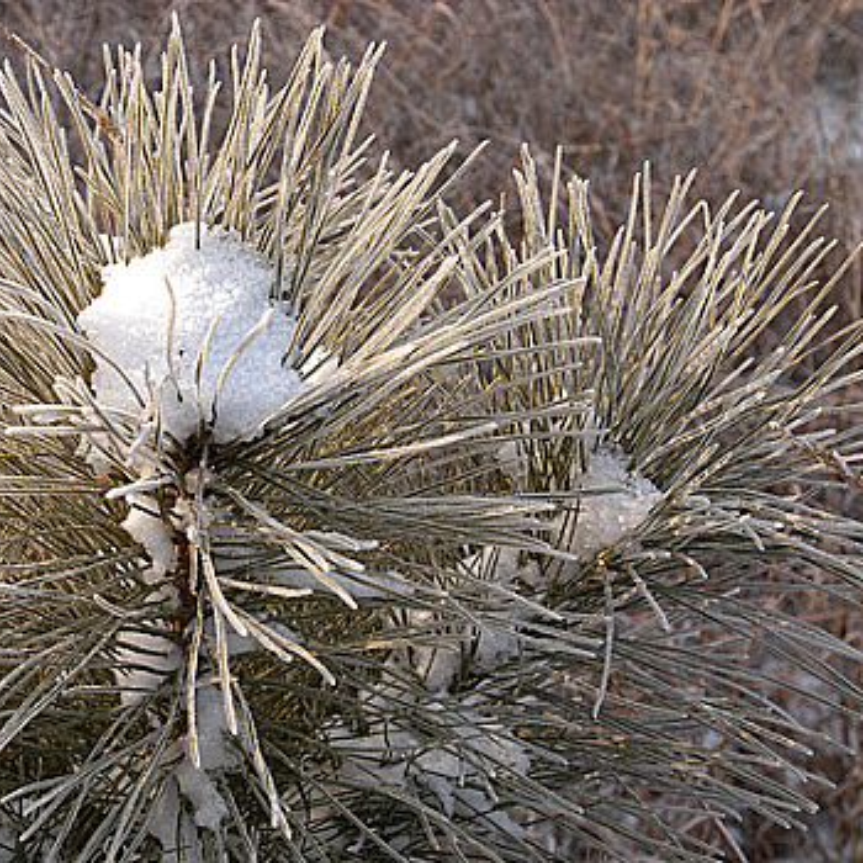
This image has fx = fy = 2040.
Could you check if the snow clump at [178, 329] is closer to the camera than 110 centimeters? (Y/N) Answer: Y
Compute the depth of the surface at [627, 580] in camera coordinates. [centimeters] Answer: ~81.7 centimeters
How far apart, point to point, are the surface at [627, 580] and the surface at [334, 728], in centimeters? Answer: ~13.3 centimeters
